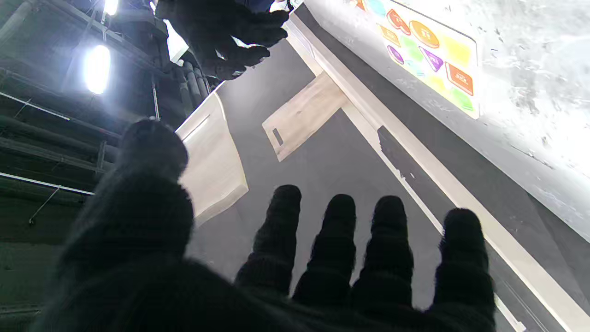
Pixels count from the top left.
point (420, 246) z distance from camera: 53.4 centimetres
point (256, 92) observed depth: 105.8 centimetres
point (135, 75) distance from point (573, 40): 381.9 centimetres
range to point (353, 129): 72.5 centimetres
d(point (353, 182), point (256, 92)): 60.8 centimetres
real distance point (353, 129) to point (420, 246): 34.9 centimetres
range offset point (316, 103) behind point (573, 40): 67.0 centimetres
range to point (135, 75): 311.5 centimetres
